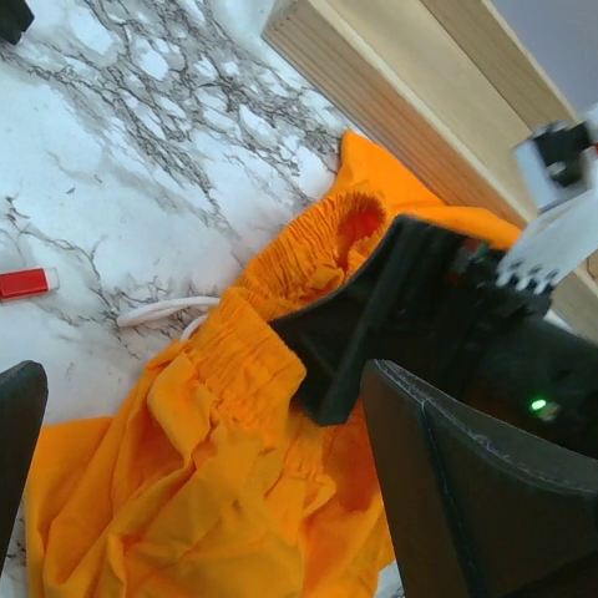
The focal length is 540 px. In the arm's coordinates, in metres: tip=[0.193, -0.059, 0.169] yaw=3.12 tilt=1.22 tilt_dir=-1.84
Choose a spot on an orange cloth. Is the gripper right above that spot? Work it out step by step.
Orange cloth: at (199, 497)
Going straight down, the gripper lands at: (40, 410)
Error right in the image ~ 0.054 m
Error up in the image ~ -0.040 m
Image right, in the arm's axes = (cos(yaw), sin(yaw)) = (cos(3.12), sin(3.12)) = (-1.000, 0.022)
Image up, in the arm's axes = (-sin(yaw), cos(yaw)) = (-0.022, -1.000)
Move = error right * image right + error up * image up = 0.054 * (-1.000, 0.022) + (-0.040) * (-0.022, -1.000) = (-0.053, 0.041) m
Target = tip + move = (0.193, -0.059) + (-0.053, 0.041) = (0.140, -0.018) m
Length of the move = sqrt((-0.053)**2 + 0.041**2) = 0.067 m
Lined up (within 0.02 m)? 0.067 >= 0.02, so no
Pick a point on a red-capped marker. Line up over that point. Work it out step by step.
Red-capped marker: at (13, 285)
Going straight down, the gripper lands at: (40, 410)
Error right in the image ~ -0.022 m
Error up in the image ~ 0.061 m
Image right, in the arm's axes = (cos(yaw), sin(yaw)) = (cos(3.12), sin(3.12)) = (-1.000, 0.022)
Image up, in the arm's axes = (-sin(yaw), cos(yaw)) = (-0.022, -1.000)
Move = error right * image right + error up * image up = -0.022 * (-1.000, 0.022) + 0.061 * (-0.022, -1.000) = (0.021, -0.061) m
Target = tip + move = (0.193, -0.059) + (0.021, -0.061) = (0.214, -0.120) m
Length of the move = sqrt(0.021**2 + (-0.061)**2) = 0.065 m
Lined up already (within 0.02 m)? 0.065 >= 0.02, so no
